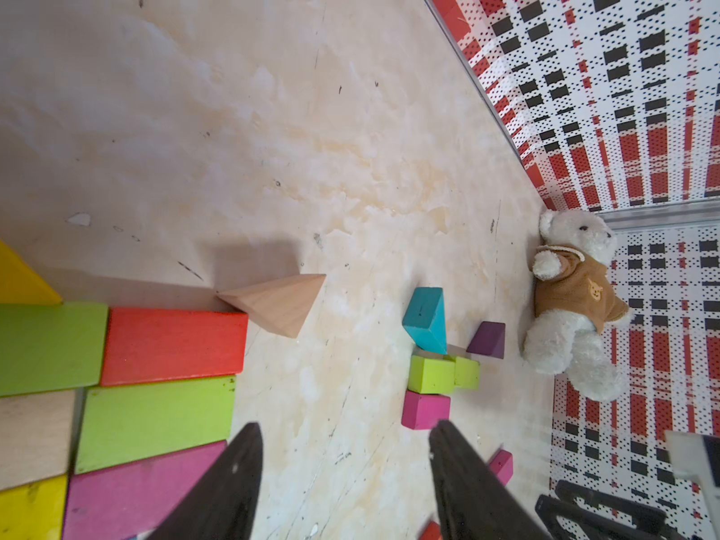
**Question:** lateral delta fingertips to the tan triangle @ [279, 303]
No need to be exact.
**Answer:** 3 centimetres left.

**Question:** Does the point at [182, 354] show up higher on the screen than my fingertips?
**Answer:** Yes.

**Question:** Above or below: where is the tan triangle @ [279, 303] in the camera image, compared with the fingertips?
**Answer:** Above.

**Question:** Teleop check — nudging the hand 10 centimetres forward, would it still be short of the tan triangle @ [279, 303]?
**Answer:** No.

